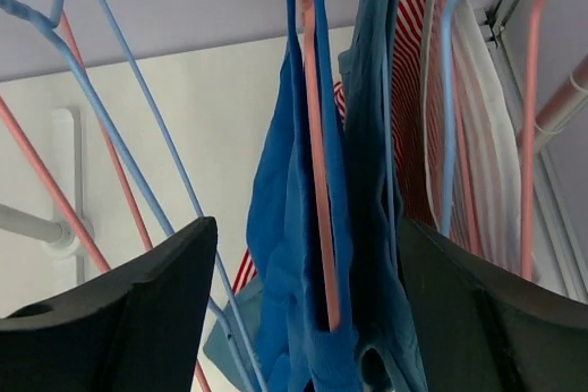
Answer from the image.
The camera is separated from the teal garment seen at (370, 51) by 12.4 inches.
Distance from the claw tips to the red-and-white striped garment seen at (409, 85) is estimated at 9.6 inches.
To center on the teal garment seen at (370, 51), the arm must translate right.
